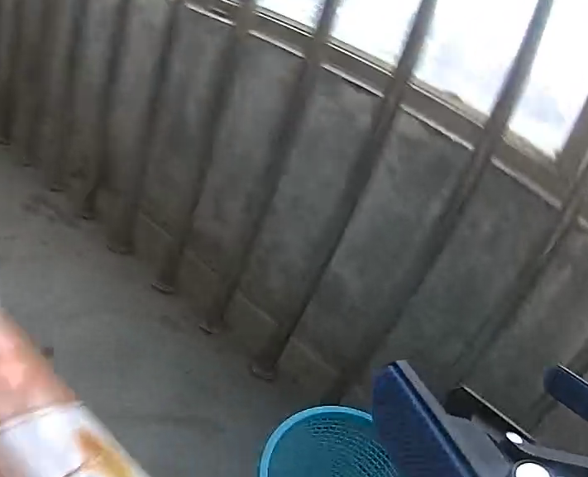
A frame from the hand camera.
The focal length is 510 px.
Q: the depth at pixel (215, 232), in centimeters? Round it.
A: roughly 99 cm
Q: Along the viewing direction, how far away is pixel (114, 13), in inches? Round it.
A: roughly 38 in
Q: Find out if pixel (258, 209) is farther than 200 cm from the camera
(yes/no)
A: no
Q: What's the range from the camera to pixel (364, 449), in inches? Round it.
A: roughly 27 in
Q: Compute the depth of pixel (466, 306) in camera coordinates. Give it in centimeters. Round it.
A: roughly 83 cm
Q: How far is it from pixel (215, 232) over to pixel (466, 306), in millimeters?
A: roughly 497 mm
